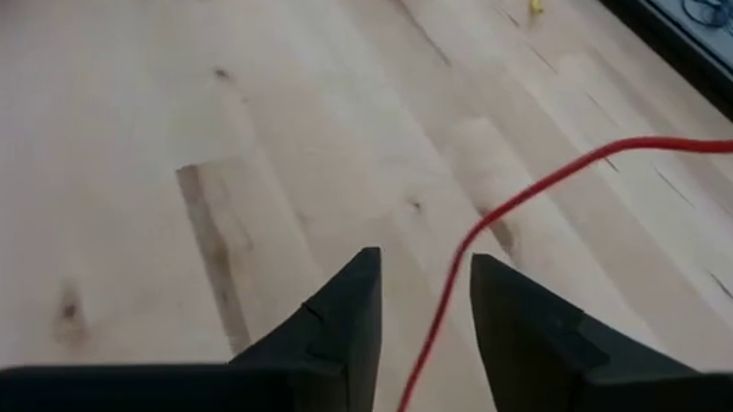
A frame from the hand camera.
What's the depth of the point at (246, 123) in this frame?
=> 0.242 m.
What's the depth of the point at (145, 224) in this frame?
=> 0.203 m.
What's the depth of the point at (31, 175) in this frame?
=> 0.207 m.
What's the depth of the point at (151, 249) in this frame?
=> 0.197 m.
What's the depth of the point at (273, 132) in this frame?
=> 0.241 m.
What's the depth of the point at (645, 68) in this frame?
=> 0.329 m.
